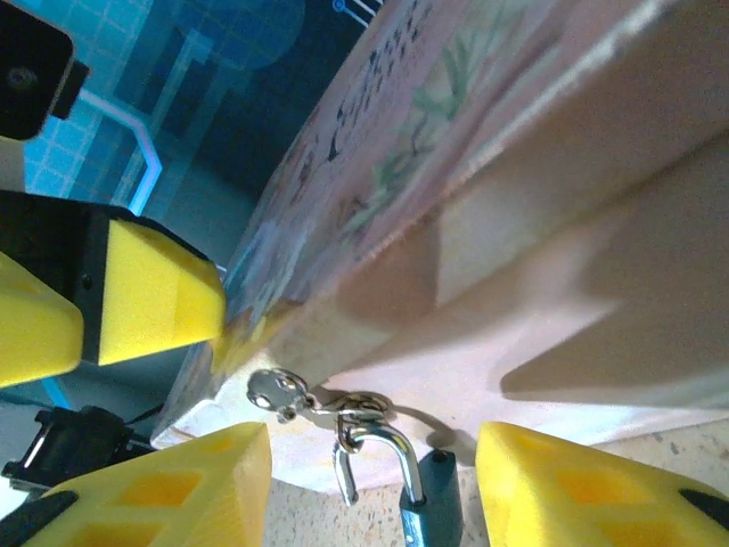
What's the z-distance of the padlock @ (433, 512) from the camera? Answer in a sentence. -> The padlock @ (433, 512) lies at roughly 0.108 metres from the camera.
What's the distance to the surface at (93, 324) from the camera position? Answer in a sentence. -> Measured from the camera, the surface at (93, 324) is 0.172 metres away.
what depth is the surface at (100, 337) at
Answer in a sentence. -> Along the camera's viewing axis, the surface at (100, 337) is 0.171 metres out.
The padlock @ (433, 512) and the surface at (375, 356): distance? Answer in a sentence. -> The vector from the padlock @ (433, 512) to the surface at (375, 356) has a length of 0.046 metres.
